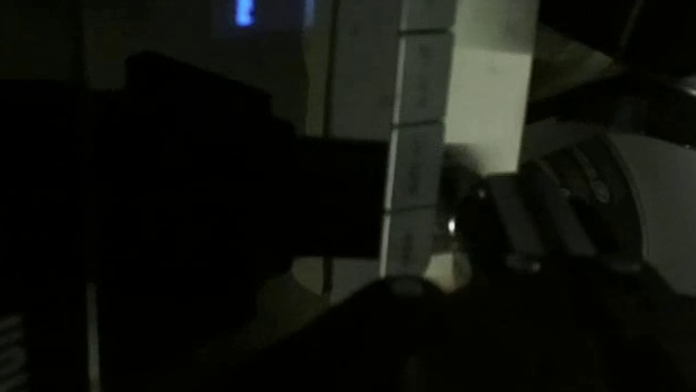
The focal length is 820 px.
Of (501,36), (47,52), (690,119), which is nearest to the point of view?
(47,52)

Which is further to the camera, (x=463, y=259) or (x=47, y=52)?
(x=463, y=259)

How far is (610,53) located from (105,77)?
0.12m

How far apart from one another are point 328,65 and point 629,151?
1.065 feet

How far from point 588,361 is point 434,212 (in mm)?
60

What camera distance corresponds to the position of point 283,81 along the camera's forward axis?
122 mm

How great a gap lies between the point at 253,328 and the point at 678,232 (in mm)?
341

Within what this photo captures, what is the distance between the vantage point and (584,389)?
0.312 ft

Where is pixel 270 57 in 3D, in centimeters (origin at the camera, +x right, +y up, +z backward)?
(-1.1, 2.0, -11.8)

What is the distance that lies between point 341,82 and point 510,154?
5.6cm

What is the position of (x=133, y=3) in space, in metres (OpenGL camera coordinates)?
(-0.026, 0.024, -0.100)

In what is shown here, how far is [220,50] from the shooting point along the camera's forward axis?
0.368 ft

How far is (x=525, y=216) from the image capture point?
0.15 meters

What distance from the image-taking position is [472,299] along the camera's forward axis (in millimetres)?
131

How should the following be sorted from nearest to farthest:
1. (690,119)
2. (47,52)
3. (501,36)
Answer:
(47,52), (501,36), (690,119)

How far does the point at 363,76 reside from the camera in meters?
0.13

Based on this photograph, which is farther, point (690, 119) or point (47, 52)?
point (690, 119)

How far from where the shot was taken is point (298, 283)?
138 mm

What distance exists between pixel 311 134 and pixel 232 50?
0.02 metres

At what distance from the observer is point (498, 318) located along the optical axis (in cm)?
11.6

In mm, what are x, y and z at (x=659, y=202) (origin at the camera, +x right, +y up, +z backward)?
(160, -3, -417)

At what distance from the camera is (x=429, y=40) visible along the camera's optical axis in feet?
0.46

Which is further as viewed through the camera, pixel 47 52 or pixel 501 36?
pixel 501 36
